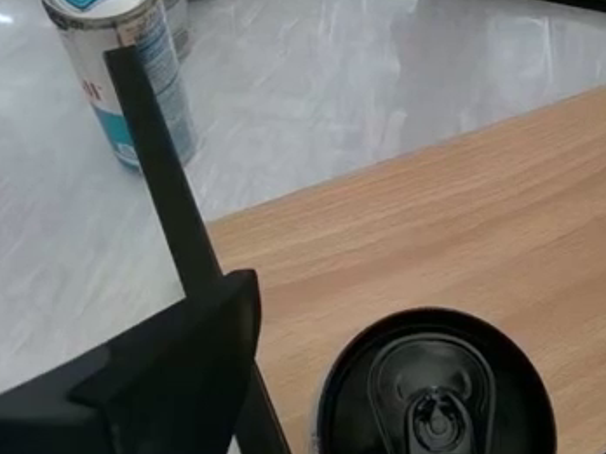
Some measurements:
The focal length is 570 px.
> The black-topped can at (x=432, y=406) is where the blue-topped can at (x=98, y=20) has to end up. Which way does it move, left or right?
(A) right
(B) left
(A) right
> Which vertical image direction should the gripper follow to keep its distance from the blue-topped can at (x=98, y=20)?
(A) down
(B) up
(A) down
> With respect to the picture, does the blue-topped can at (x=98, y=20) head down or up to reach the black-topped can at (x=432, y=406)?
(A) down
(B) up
(A) down
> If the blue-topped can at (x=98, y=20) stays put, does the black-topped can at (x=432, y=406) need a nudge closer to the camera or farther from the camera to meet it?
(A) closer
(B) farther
(B) farther
